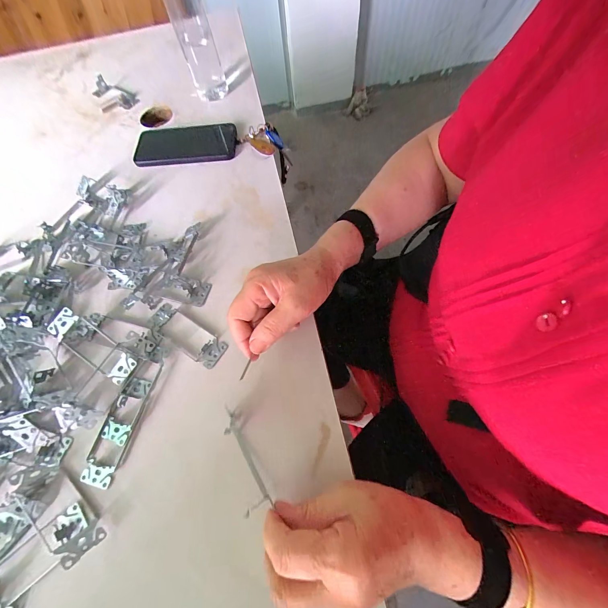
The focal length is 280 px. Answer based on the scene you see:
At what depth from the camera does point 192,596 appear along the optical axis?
0.244 metres

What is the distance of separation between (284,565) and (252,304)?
200 millimetres

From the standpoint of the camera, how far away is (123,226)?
409mm

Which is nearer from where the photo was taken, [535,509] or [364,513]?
[364,513]

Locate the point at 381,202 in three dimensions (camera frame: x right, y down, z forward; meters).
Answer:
(0.090, -0.118, 0.329)

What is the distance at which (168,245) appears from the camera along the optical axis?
395mm

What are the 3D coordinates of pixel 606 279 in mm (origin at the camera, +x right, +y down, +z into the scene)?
(168, -13, 156)

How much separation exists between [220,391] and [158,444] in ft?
0.259

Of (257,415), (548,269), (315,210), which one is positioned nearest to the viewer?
(548,269)

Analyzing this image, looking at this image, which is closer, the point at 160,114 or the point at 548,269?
the point at 548,269

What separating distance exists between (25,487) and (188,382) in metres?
0.166

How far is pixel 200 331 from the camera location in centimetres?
34.0

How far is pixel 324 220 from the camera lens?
57.39 inches

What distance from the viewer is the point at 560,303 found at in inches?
7.09

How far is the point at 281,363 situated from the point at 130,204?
1.148 feet

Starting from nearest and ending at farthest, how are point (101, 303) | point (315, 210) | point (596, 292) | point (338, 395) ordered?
point (596, 292) < point (101, 303) < point (338, 395) < point (315, 210)

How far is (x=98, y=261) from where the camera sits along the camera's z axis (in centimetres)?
39.0

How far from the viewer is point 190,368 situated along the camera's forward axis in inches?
12.65

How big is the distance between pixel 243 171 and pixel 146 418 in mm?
365

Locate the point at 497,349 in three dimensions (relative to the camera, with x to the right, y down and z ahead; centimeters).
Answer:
(14.3, 3.3, 20.8)

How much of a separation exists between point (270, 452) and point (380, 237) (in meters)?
0.272

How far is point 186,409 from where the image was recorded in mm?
304

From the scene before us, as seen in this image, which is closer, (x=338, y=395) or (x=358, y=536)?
(x=358, y=536)
